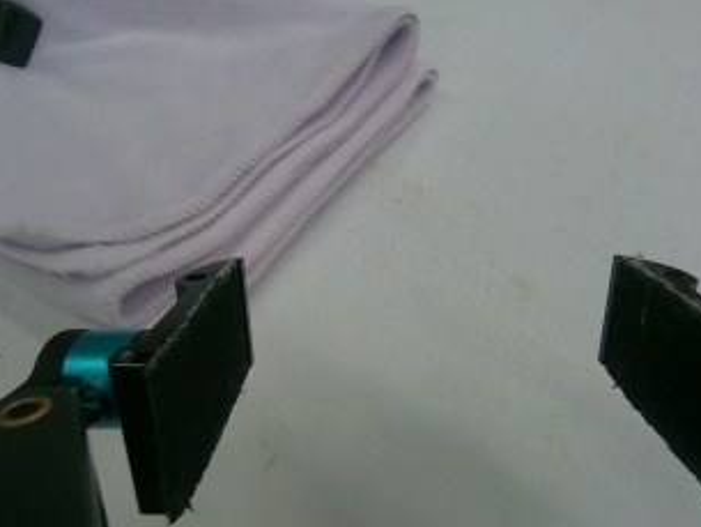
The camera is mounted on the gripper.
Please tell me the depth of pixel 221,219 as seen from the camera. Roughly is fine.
The depth is 18 centimeters.
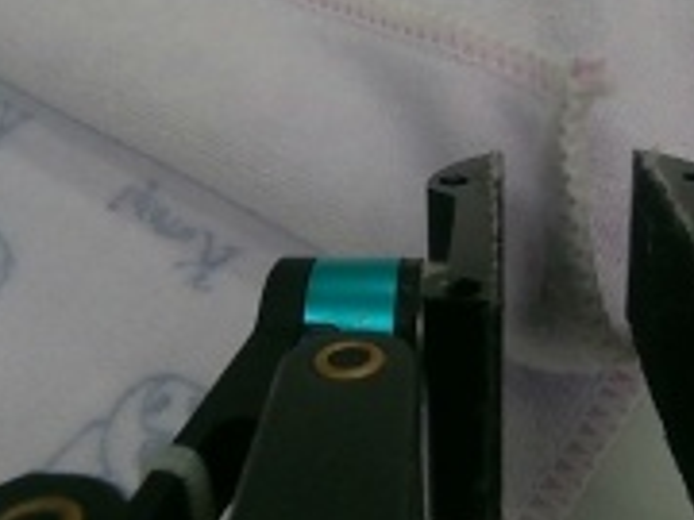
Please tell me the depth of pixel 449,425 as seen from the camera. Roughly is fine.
The depth is 8 centimeters.
